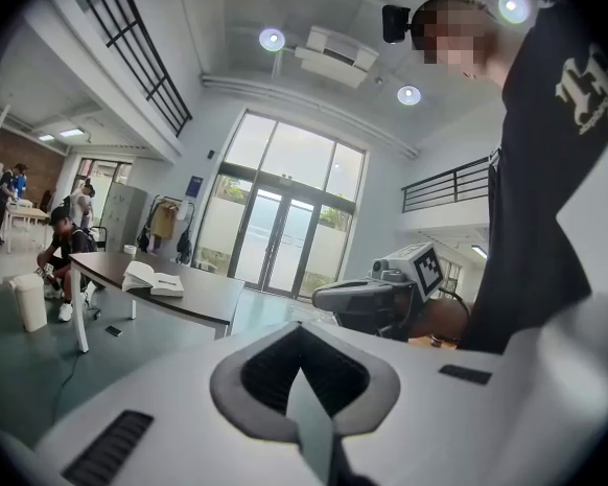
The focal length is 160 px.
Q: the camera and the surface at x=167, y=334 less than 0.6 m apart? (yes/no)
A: No.
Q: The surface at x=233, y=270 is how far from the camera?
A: It's roughly 3.43 m from the lens.
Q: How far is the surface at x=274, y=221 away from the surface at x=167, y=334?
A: Looks like 2.95 m.
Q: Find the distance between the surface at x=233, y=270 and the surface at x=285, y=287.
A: Somewhere around 1.30 m.
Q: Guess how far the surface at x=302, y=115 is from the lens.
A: Maybe 3.48 m.
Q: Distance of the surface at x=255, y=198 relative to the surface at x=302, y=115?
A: My estimate is 2.54 m.
